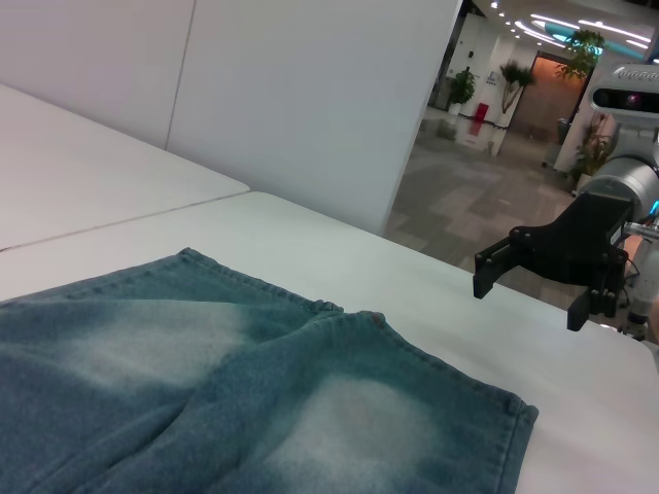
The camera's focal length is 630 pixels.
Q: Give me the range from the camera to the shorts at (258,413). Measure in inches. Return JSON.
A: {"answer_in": 15.4}
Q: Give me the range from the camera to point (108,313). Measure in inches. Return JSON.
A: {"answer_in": 19.0}
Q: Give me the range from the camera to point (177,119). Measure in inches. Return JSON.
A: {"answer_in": 40.8}
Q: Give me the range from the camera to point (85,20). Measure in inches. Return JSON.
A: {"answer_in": 41.6}
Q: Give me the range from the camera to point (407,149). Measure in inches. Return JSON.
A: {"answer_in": 36.0}
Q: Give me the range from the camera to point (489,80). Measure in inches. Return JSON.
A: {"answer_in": 204.0}
